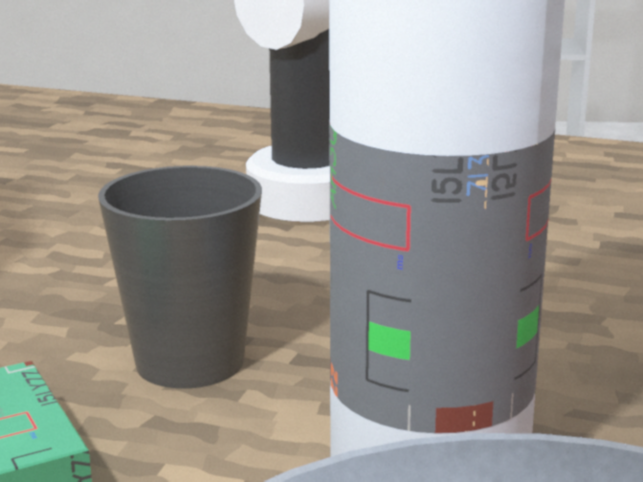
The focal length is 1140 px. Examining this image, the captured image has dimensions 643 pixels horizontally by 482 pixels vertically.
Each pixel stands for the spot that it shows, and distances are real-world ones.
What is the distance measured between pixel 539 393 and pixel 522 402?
0.10 metres

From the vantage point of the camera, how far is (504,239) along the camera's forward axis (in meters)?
0.42

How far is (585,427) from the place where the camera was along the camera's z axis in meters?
0.53

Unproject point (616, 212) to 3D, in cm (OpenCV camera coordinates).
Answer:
(20.6, -2.0, 79.0)

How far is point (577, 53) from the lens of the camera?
7.032ft

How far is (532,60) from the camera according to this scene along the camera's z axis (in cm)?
40.3

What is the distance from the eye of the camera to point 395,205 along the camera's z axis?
41.8 centimetres

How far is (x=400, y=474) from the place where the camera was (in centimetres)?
30.5

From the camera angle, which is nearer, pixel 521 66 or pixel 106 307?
pixel 521 66

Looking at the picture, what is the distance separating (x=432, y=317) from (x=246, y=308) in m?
0.16

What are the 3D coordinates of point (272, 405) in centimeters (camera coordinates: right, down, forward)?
(-2.4, 7.9, 54.9)

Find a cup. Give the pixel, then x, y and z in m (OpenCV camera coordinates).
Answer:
(184, 269), at (-0.064, 0.013, 0.531)

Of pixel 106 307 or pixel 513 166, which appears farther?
pixel 106 307

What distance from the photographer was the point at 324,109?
0.76m

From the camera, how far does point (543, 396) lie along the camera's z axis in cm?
55.5

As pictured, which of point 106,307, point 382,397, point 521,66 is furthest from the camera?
point 106,307

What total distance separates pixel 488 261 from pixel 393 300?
3.9 centimetres

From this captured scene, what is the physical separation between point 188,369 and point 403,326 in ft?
0.53
